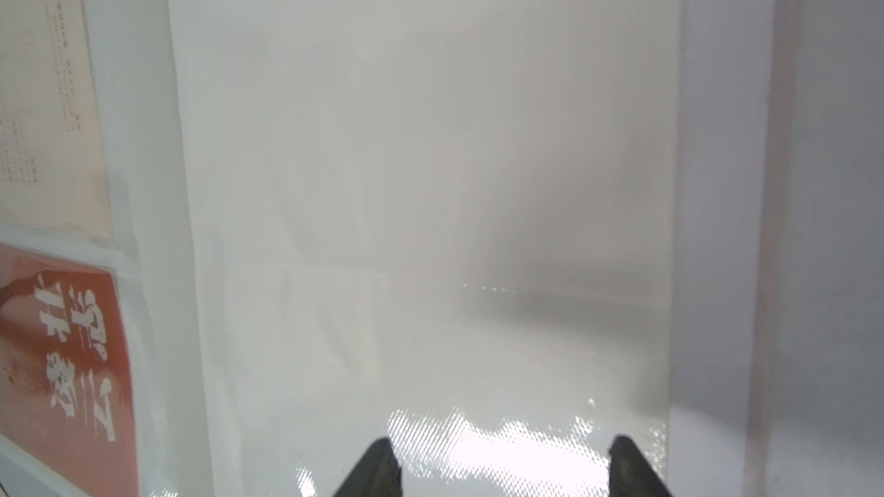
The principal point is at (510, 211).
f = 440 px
Q: In the camera frame (x forward, y left, z up), what are the coordinates of the orange card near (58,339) if the origin is placed at the point where the gripper's fingertips meet? Use inches.
A: (4.1, 7.8, -0.1)
